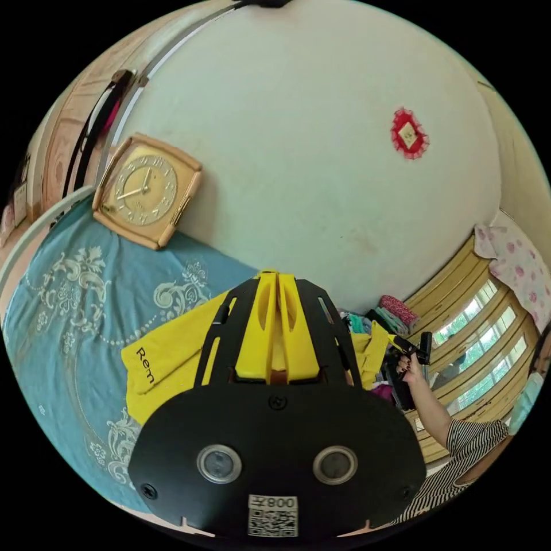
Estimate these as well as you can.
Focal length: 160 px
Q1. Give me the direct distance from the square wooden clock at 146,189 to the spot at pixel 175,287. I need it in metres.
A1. 0.431

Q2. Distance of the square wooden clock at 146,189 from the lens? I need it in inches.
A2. 18.4

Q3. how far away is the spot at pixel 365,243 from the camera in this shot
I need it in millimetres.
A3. 918

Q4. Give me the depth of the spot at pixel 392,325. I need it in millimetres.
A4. 1144

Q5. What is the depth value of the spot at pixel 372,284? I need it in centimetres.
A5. 121.6

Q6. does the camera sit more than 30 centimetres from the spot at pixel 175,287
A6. yes

